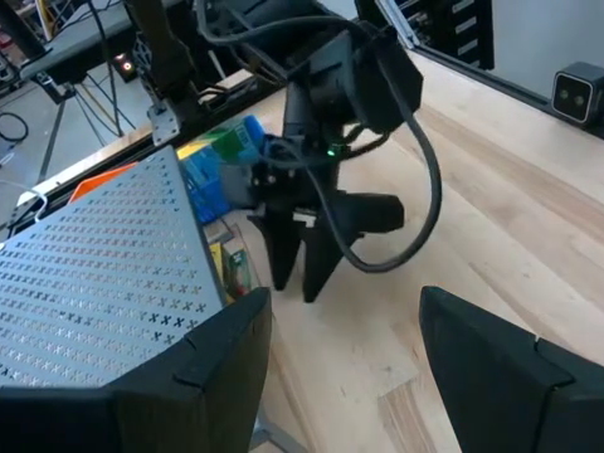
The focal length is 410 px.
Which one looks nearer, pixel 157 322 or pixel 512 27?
pixel 157 322

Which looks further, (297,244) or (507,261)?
(297,244)

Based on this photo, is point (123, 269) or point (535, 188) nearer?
point (123, 269)

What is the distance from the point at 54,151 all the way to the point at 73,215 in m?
3.903

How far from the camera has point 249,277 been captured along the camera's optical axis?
441 mm

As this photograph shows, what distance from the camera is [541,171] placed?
0.386 m

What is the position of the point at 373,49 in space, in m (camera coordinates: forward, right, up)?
(0.283, 0.049, 0.123)

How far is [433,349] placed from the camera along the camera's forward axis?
0.095 metres

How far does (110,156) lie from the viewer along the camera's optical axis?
2.529 ft

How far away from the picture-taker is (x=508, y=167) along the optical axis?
0.405m

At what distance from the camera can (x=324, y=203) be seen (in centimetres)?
31.7

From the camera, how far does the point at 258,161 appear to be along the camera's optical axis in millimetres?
321

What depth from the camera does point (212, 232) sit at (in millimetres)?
522

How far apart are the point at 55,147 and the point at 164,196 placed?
4.026m

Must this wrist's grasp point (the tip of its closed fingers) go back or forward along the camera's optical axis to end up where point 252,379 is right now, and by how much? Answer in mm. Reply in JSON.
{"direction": "back", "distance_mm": 25}

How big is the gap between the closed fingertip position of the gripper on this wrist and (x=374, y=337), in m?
0.247

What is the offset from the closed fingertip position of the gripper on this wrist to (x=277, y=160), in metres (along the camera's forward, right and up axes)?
(0.216, -0.032, 0.073)

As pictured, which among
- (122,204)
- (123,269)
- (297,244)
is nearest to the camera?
(123,269)

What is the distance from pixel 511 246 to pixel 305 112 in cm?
21.1

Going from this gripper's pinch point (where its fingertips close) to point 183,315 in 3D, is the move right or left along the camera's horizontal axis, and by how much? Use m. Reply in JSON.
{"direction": "left", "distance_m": 0.085}

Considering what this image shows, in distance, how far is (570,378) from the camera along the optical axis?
59mm

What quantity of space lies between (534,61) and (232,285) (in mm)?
2061

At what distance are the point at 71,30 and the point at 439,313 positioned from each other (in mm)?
1315

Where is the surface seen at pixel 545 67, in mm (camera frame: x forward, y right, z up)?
(1836, 1116, 730)

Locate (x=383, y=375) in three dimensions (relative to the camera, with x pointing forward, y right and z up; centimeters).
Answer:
(31.5, 6.3, -11.7)

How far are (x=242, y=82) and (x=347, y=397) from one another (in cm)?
62.2

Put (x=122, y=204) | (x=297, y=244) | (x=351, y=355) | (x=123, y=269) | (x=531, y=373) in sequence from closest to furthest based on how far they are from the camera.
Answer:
(x=531, y=373)
(x=123, y=269)
(x=351, y=355)
(x=122, y=204)
(x=297, y=244)
